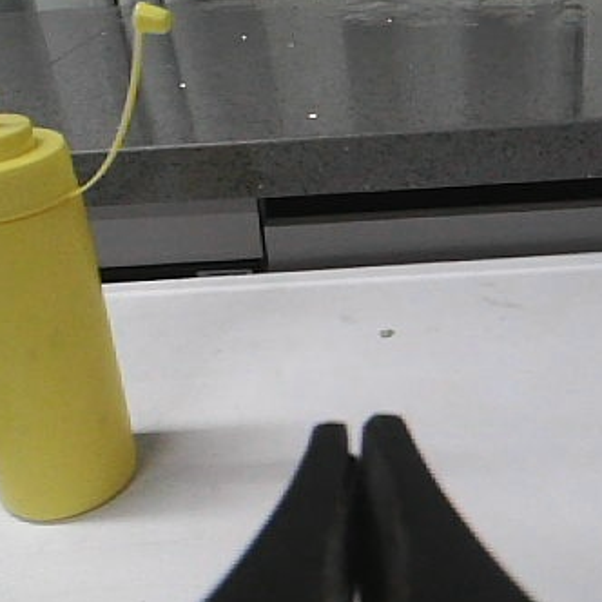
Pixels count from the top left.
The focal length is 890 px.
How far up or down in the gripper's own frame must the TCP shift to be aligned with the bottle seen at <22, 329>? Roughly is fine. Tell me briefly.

Move the gripper 85 mm down.

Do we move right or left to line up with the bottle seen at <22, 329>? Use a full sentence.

The bottle seen at <22, 329> is positioned to the gripper's left.

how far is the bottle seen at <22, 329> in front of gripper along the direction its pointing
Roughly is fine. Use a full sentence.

Along the tool axis, the bottle seen at <22, 329> sits beyond the tool tip by 220 mm.

